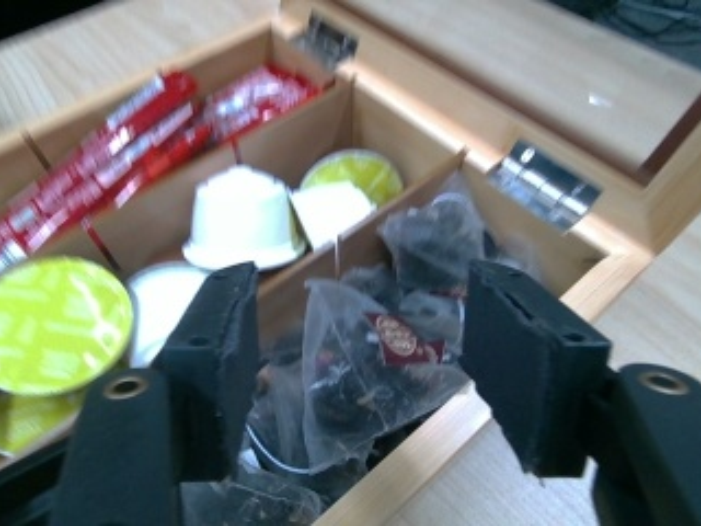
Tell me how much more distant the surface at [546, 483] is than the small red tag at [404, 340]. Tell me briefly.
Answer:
That's about 0.034 m.
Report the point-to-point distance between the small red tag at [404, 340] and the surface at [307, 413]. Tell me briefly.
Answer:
I get 0.041 m.
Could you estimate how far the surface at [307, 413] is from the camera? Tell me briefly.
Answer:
I'd estimate 0.156 m.
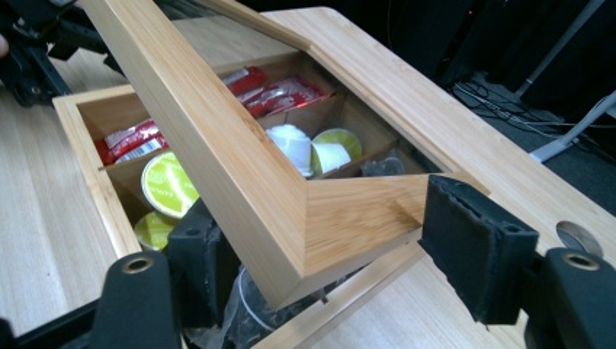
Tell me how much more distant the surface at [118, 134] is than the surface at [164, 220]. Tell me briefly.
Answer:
That's about 0.042 m.
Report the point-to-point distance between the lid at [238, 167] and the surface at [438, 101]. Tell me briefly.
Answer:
I get 0.455 m.
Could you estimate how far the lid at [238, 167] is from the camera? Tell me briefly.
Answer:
I'd estimate 0.078 m.
